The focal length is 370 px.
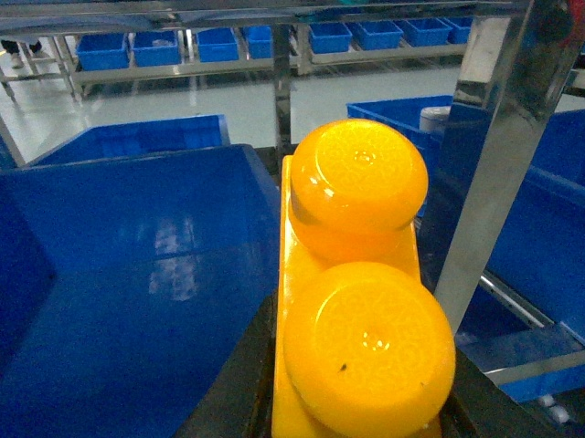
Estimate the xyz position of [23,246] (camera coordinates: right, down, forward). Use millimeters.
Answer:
(-374, 27, 495)

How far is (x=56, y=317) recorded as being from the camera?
481 millimetres

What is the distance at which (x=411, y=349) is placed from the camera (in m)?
0.058

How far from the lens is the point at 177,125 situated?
0.918 metres

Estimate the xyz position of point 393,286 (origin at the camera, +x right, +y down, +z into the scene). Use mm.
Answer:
(16, 10, 61)

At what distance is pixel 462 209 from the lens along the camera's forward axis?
8.68 inches

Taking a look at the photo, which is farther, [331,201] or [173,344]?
[173,344]

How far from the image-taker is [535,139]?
0.634 ft

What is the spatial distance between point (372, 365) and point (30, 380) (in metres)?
0.482

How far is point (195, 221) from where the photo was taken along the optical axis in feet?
1.877

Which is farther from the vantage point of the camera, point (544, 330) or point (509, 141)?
point (544, 330)

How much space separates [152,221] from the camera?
55.7 cm

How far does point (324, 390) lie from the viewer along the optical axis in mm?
61

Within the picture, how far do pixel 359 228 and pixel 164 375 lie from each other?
40.7cm

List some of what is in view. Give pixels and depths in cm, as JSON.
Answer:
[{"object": "yellow block", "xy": [362, 301], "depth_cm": 6.2}]

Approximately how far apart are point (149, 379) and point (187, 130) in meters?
0.678

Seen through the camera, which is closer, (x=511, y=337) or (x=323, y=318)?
(x=323, y=318)

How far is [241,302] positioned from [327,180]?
45.0 cm
